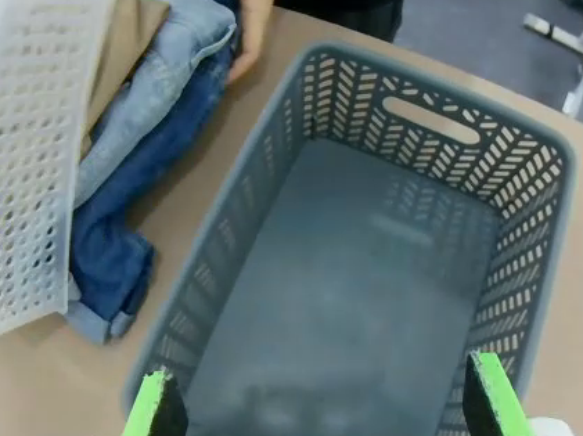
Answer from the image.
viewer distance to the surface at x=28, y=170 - 0.284 metres
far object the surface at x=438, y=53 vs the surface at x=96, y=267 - the surface at x=438, y=53
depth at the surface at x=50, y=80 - 0.259 metres
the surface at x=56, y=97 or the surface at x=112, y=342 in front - the surface at x=56, y=97
